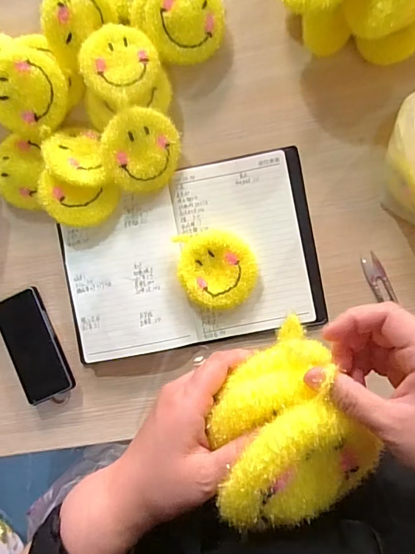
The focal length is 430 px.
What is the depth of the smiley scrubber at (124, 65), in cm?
58.1
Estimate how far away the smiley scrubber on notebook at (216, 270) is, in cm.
61.2
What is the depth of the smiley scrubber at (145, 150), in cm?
60.1
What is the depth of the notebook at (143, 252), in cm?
62.6
